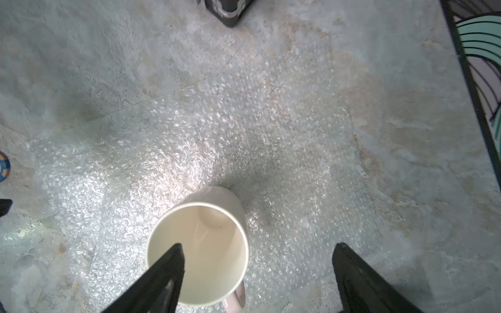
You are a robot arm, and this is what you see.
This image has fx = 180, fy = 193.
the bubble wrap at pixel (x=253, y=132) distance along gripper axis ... 167 mm
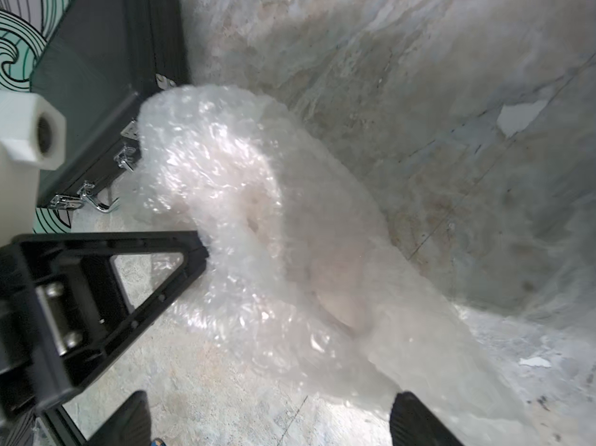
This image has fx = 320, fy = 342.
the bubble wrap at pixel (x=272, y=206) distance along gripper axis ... 56 mm
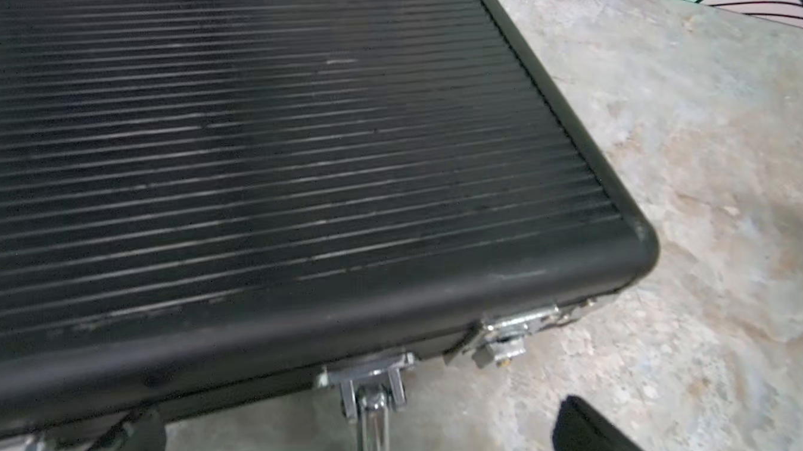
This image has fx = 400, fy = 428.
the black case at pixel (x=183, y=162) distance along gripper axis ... 56 mm
